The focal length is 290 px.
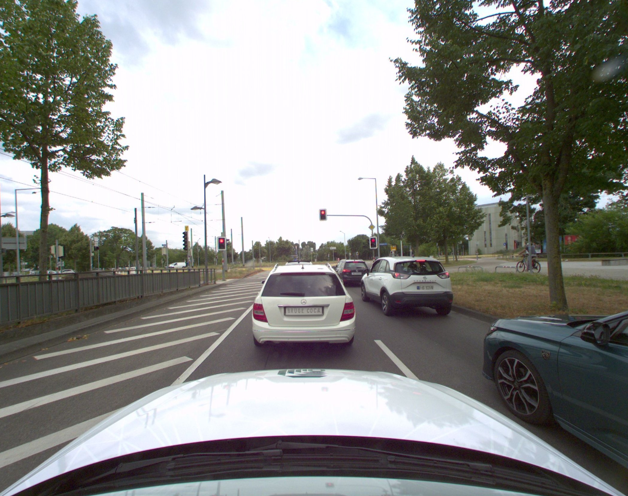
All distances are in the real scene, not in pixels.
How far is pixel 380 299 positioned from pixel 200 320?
4.88 meters

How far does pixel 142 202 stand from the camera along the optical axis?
29.2 metres

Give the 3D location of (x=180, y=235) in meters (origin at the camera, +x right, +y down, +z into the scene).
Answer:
(-9.59, -0.88, 20.31)

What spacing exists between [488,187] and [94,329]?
10996 millimetres

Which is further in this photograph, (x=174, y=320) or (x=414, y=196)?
(x=414, y=196)

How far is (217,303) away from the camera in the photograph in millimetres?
10069

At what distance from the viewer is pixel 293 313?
176 inches

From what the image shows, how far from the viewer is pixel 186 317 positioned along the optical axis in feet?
25.0

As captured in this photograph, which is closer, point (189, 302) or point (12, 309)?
point (12, 309)

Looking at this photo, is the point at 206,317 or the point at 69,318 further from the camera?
the point at 206,317

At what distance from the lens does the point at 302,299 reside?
4.36 meters

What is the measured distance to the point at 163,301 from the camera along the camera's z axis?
9661mm

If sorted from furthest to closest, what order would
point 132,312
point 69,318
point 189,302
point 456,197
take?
point 456,197
point 189,302
point 132,312
point 69,318

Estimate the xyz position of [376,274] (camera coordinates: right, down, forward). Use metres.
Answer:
(1.86, 0.80, 8.86)

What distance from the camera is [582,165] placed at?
24.2 feet

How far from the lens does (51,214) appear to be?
6462 mm

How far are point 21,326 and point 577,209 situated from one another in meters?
66.3

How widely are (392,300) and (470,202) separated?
37.2m

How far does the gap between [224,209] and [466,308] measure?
2643cm

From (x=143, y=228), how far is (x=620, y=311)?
33499 millimetres

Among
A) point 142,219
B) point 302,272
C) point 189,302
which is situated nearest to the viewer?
point 302,272

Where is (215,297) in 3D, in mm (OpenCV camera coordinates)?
(-4058, 2029, 11641)

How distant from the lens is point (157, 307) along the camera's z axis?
894 centimetres
